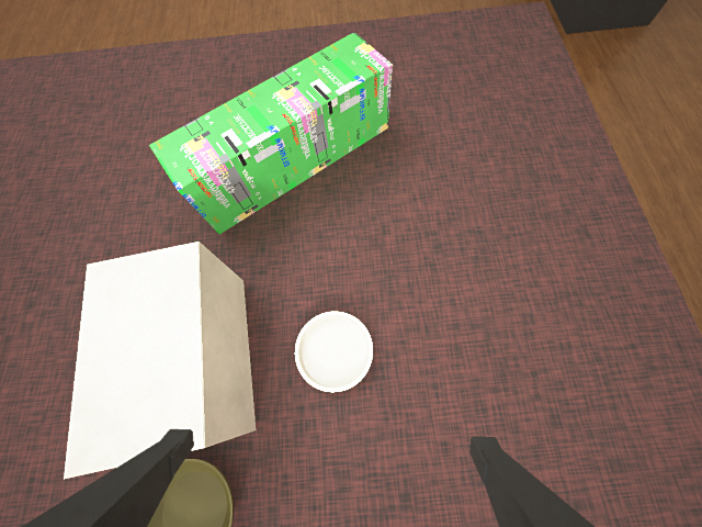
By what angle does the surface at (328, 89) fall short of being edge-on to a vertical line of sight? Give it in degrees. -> 90 degrees.
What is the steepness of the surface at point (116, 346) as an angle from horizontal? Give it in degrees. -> 0 degrees.
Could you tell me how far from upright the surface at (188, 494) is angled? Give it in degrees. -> 90 degrees.
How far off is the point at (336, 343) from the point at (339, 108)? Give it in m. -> 0.239 m.
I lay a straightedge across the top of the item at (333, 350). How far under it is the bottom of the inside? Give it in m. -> 0.009 m.
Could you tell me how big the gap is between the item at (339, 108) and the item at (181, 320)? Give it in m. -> 0.062 m.
